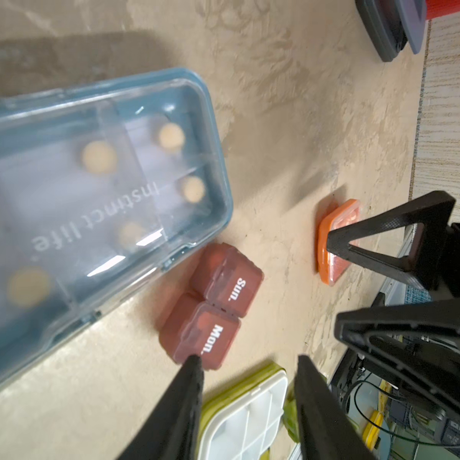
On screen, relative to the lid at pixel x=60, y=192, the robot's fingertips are lower.
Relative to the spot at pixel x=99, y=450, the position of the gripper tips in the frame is higher.
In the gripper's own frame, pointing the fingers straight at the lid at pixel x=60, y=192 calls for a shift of 62 mm left and 58 mm up.
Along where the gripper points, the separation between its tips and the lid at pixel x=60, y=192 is 17 mm.
